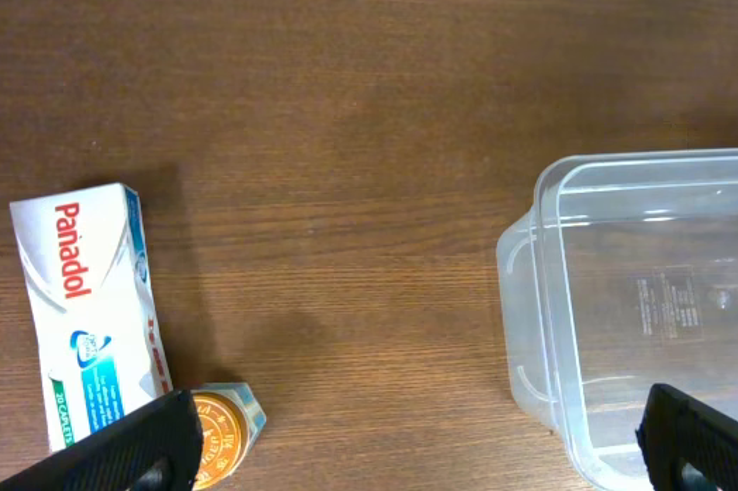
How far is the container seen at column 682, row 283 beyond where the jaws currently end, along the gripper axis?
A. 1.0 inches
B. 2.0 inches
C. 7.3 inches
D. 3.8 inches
C
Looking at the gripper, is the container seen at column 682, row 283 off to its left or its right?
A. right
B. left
A
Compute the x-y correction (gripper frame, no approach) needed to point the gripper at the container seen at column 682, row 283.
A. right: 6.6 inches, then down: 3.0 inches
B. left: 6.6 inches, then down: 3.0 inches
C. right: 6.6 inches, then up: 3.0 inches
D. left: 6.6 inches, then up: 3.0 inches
A
